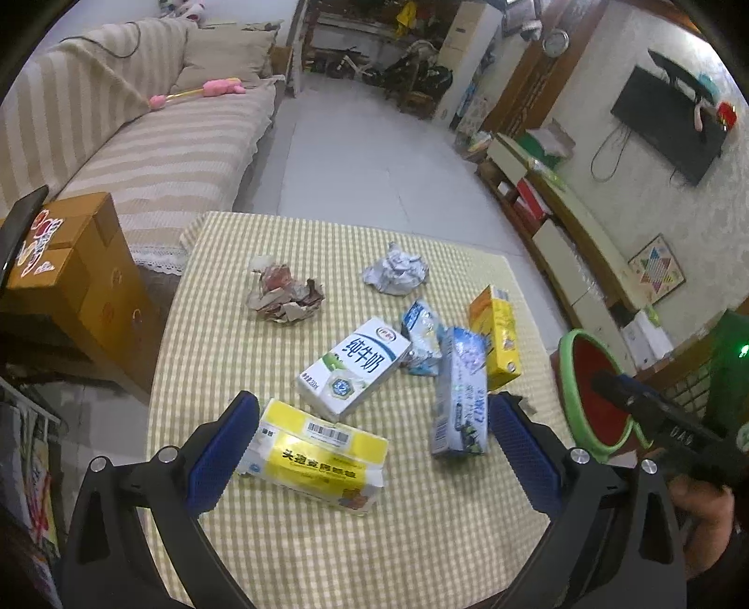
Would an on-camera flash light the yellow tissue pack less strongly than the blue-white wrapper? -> no
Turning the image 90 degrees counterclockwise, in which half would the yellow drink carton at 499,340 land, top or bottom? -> top
